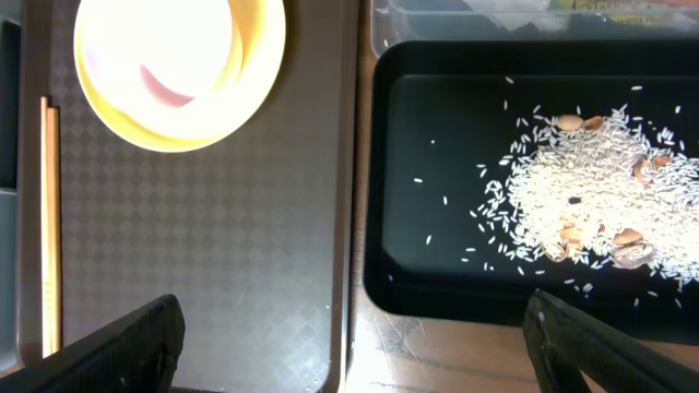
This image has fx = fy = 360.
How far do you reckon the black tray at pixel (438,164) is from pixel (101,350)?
approximately 0.246 m
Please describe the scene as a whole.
Two dark trays lie side by side on a brown surface, viewed from above. The left one holds a yellow bowl with a white vessel inside it and a pair of slender wooden sticks, while the right one contains scattered white grains mixed with brown nuts or shells. Dark gripper fingers intrude at the lower edge, and part of a clear plastic container is visible at the top right.
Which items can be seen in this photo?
The photo shows two dark trays, a yellow bowl with a white vessel in it, a pair of wooden sticks, white rice-like grains, brown nuts or shells, part of a clear plastic container, and dark gripper fingers.
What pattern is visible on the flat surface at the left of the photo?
A checkered pattern
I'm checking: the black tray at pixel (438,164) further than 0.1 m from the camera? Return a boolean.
true
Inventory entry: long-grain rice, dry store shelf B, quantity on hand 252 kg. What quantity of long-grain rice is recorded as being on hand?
The recorded quantity of long-grain rice on hand is 252 kg.
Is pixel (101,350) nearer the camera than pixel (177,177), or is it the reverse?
pixel (101,350)
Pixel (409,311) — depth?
approximately 0.250 m
